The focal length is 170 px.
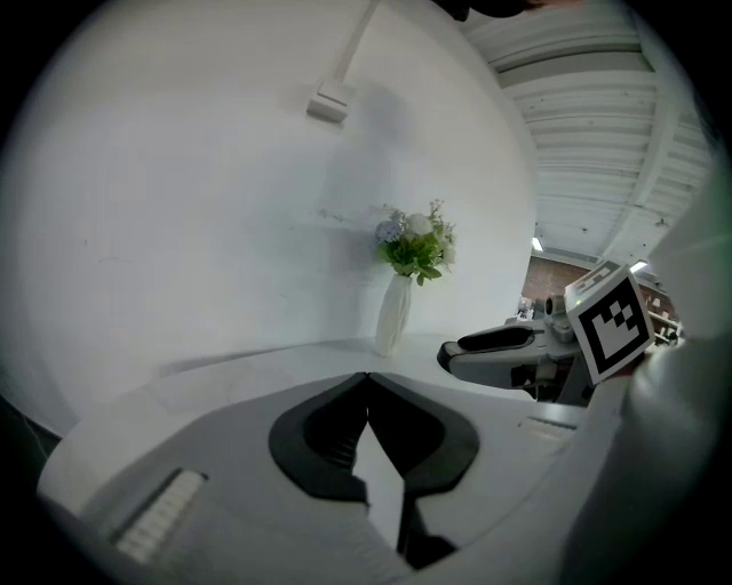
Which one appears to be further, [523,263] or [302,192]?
[523,263]

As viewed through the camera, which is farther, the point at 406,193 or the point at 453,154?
the point at 453,154

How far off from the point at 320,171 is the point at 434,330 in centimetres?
66.9

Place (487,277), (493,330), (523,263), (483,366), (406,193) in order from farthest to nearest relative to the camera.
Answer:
(523,263) > (487,277) > (406,193) > (493,330) > (483,366)

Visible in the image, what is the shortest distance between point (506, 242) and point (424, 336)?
0.833 meters

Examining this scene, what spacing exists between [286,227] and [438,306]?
1.919ft

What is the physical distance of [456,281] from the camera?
0.666 meters

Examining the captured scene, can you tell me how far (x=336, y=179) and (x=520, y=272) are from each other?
1.636 metres

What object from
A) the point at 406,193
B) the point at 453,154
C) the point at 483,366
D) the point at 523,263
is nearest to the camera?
the point at 483,366

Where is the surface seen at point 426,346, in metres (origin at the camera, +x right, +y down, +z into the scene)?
(0.194, 0.175, 0.515)

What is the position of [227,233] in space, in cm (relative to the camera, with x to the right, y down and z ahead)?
(-26.2, -11.1, 26.8)

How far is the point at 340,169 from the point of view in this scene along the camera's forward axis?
33.6 centimetres

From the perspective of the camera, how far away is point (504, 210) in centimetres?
76.3

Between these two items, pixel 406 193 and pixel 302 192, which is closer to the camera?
pixel 302 192

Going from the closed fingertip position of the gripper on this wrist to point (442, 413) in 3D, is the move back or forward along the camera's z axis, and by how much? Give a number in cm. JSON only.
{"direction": "back", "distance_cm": 5.1}

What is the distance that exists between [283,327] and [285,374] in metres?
0.113

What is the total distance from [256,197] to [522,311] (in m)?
4.094

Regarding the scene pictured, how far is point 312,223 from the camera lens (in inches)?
13.61

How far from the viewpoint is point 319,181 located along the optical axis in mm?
324

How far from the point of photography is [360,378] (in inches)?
3.84

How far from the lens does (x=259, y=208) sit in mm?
285

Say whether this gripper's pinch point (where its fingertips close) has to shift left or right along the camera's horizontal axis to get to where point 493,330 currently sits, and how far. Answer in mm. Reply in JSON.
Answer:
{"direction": "right", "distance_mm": 160}

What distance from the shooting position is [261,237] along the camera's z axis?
0.994 ft

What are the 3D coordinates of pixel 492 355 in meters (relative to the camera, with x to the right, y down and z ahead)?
(0.120, 0.061, 0.135)

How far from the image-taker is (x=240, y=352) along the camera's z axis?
33.4 cm

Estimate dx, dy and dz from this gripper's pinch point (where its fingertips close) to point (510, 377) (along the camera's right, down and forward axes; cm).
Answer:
(12.3, 2.4, 0.7)

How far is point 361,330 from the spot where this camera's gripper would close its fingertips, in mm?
387
